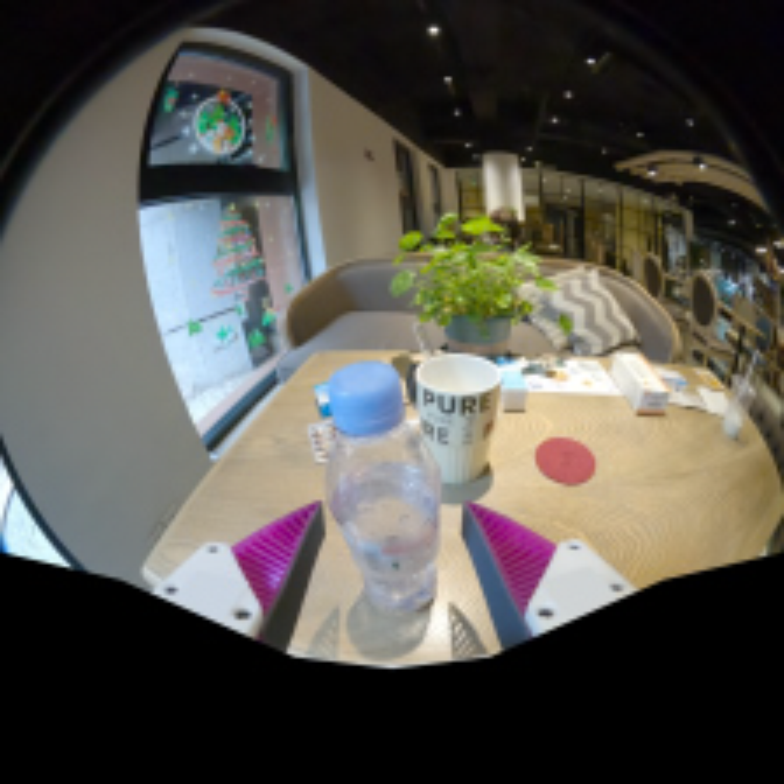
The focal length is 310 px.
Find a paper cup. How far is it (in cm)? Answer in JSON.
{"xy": [456, 418], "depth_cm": 29.3}
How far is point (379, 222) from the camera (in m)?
2.555
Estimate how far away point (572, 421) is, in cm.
42.3
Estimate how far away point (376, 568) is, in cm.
15.7
